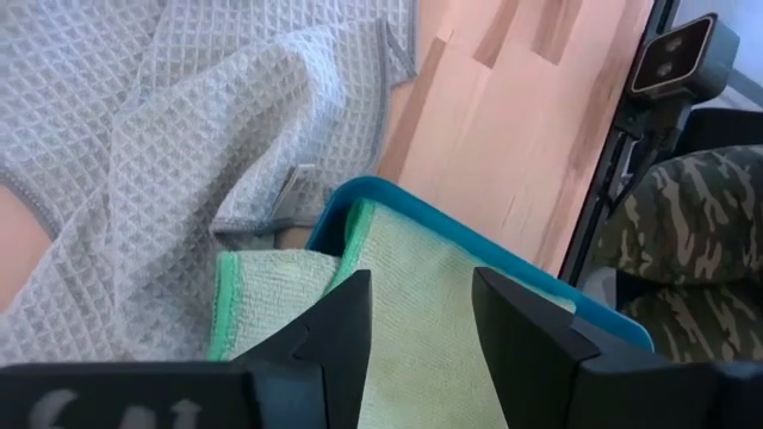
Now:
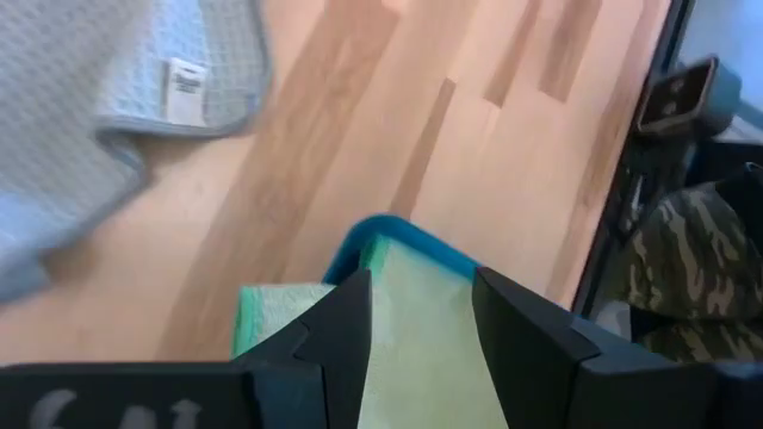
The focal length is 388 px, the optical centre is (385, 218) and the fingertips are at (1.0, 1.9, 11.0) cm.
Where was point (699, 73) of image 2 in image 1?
[697, 30]
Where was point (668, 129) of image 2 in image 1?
[662, 91]
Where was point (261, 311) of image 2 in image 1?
[242, 277]
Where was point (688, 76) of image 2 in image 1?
[686, 34]
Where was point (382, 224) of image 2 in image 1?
[368, 187]
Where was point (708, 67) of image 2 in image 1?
[707, 24]
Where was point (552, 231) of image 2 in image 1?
[543, 193]
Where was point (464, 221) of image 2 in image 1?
[454, 185]
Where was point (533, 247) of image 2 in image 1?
[523, 208]
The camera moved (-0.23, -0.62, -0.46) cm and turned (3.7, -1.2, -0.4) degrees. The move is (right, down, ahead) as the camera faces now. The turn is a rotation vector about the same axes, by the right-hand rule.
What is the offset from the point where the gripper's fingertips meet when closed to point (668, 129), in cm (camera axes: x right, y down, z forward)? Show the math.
In image 1: (662, 91)
Lens distortion: small
Corrected for the turn = (662, 91) rotated by (-3.7, 1.2, 0.4) degrees = (670, 118)
Disparity in y = 118 - 129 = -11 px
Pixels from centre = 118 - 218 = -100 px
Depth = (focal length × move down - pixels from centre × move ahead) / disparity = (388 × (-0.62) - (-100) × (-0.46)) / (-11) = (-240.56 - 46) / (-11) = -286.56 / (-11) = 26.1 cm
Right of the camera ≈ 19.3 cm
Down from the camera ≈ -6.1 cm
From the fingertips = (right, down, depth) - fingertips = (19.3, -6.1, 26.1) - (1.0, 1.9, 11.0) = (18.3, -8.0, 15.1) cm
If I closed now, would that point be between the fingertips? no
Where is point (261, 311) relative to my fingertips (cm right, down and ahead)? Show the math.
In image 1: (242, 277)
Lens distortion: small
Corrected for the turn = (242, 277) rotated by (-3.7, 1.2, 0.4) degrees = (249, 301)
Disparity in x = 249 - 261 = -12 px
Pixels from centre = 249 - 385 = -136 px
Depth = (focal length × move right - pixels from centre × move ahead) / disparity = (388 × (-0.23) - (-136) × (-0.46)) / (-12) = (-89.24 - 62.56) / (-12) = -151.8 / (-12) = 12.7 cm
Right of the camera = (x - centre x) × depth / focal length = (261 - 385) × 12.7 / 388 = -4.1 cm
Down from the camera = (y - centre y) × depth / focal length = (311 - 218) × 12.7 / 388 = 3.0 cm
From the fingertips = (right, down, depth) - fingertips = (-4.1, 3.0, 12.7) - (1.0, 1.9, 11.0) = (-5.1, 1.1, 1.7) cm
If I closed now, would that point be between the fingertips? no
